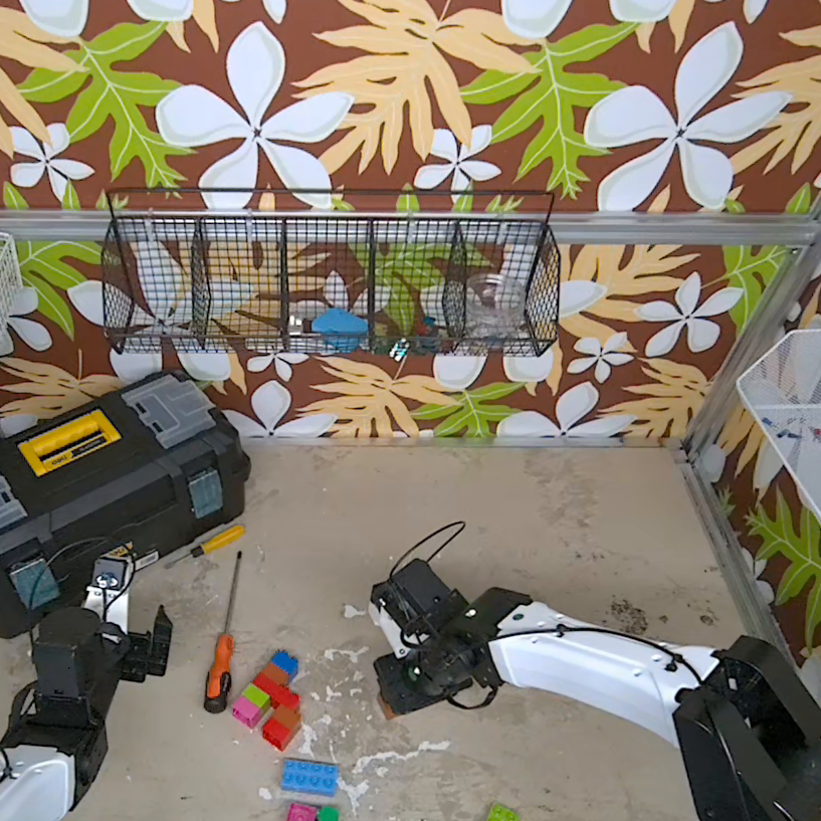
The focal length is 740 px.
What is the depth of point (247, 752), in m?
0.906
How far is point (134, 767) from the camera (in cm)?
89.1
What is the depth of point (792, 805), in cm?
46.9
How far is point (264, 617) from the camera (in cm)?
101.8
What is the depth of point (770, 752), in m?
0.496
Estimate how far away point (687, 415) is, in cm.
123.2
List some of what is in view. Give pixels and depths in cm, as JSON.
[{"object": "red long lego brick", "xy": [279, 693], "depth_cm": 92.3}, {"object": "orange black handled screwdriver", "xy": [218, 684], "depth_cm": 92.8}, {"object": "black deli toolbox", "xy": [43, 516], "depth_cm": 90.3}, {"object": "dark green lego brick", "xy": [329, 817], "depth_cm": 84.0}, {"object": "blue object in basket", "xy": [342, 330], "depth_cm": 96.2}, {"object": "black wire basket", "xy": [334, 273], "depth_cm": 101.8}]
